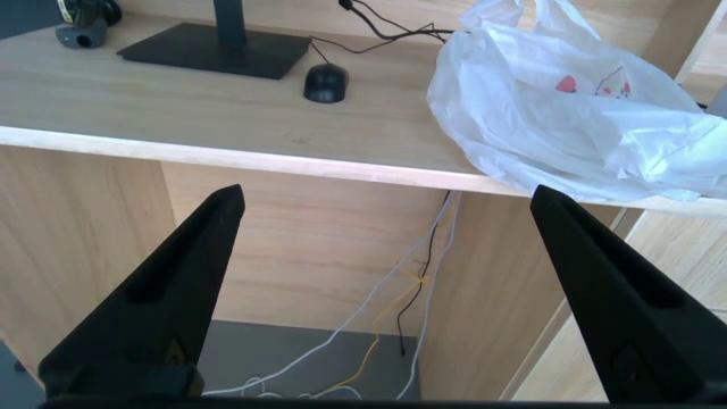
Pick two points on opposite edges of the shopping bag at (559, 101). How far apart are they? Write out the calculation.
Actual span ≈ 24.2 cm
Edge pixels: (427, 101), (694, 101)
Apparent span = 694 − 427 = 267 px
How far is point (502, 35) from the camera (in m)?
0.45
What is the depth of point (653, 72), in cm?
37.2
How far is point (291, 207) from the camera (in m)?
0.93
